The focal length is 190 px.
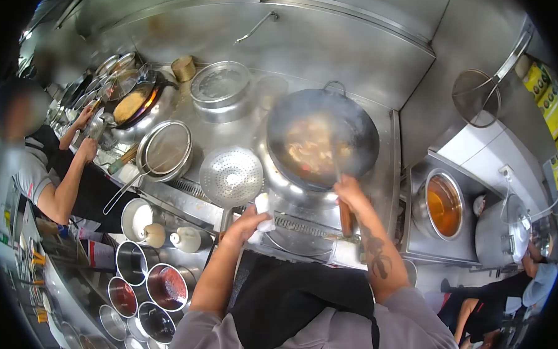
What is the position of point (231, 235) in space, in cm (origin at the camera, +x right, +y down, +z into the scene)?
(-12.7, 16.1, 48.0)

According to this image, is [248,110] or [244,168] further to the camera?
[248,110]

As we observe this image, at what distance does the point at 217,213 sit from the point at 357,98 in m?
0.972

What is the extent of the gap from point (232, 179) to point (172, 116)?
566 millimetres

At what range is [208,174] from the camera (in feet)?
2.493

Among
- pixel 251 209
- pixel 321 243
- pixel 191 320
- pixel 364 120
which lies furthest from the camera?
pixel 364 120

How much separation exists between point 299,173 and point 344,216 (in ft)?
0.878

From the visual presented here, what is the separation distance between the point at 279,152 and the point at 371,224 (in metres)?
0.386

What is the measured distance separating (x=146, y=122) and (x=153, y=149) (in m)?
0.296

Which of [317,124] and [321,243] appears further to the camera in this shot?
[317,124]

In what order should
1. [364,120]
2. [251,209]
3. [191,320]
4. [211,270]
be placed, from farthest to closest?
[364,120], [251,209], [211,270], [191,320]

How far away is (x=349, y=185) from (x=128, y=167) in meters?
0.936

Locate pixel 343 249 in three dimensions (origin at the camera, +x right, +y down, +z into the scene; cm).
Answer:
(24.1, 28.1, 64.9)

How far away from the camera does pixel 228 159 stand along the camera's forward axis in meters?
0.793

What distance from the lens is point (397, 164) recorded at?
2.637ft

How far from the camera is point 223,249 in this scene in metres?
0.452

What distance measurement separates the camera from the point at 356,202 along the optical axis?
0.439 metres

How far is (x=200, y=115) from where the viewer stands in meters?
0.914

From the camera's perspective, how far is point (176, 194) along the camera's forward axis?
72.9 cm

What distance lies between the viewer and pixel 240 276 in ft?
4.144

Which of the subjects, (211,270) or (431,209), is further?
(431,209)

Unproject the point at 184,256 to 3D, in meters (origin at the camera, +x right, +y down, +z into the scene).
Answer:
(-0.368, 0.318, 0.634)

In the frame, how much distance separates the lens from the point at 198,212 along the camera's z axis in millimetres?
719
